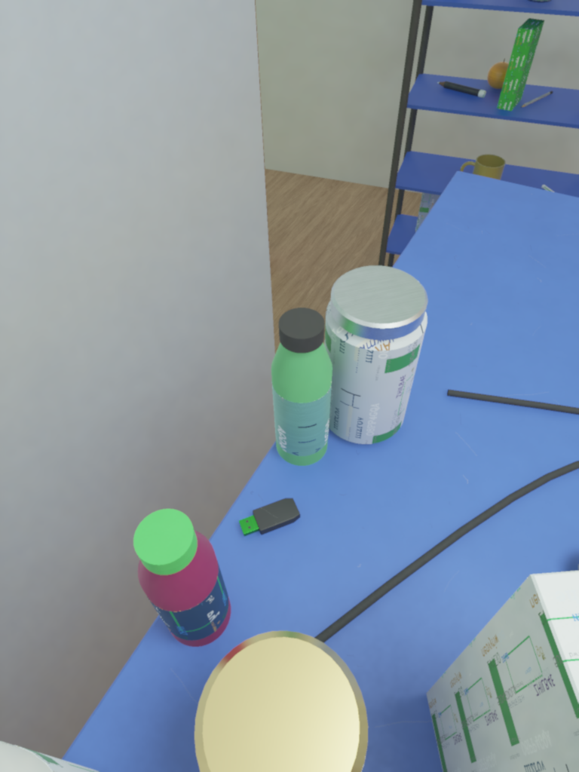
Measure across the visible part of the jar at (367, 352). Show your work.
Actual size ≈ 14.5 cm
Edges: (346, 440), (388, 267)
Apparent size = √((388 − 346)² + (440 − 267)²) = 178 px
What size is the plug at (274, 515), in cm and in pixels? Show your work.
Actual size ≈ 4.5 cm
Edges: (241, 528), (297, 507)
Apparent size = √((297 − 241)² + (528 − 507)²) = 60 px
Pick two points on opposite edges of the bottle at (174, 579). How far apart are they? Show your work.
Actual size ≈ 4.1 cm
Edges: (143, 590), (219, 565)
Apparent size = √((219 − 143)² + (590 − 565)²) = 80 px
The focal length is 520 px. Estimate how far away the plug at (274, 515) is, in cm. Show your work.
Depth = focal length × actual size ÷ apparent size = 520 × 4.5 ÷ 60 = 39.0 cm
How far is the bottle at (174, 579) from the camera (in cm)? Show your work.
Depth = focal length × actual size ÷ apparent size = 520 × 4.1 ÷ 80 = 26.6 cm
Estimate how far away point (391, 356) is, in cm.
35.7
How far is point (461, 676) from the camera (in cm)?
25.3
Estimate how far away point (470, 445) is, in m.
0.440
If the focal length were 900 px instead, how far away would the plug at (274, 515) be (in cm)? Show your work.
Depth = focal length × actual size ÷ apparent size = 900 × 4.5 ÷ 60 = 67.5 cm
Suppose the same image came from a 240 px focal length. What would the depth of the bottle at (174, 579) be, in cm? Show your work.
Depth = focal length × actual size ÷ apparent size = 240 × 4.1 ÷ 80 = 12.3 cm
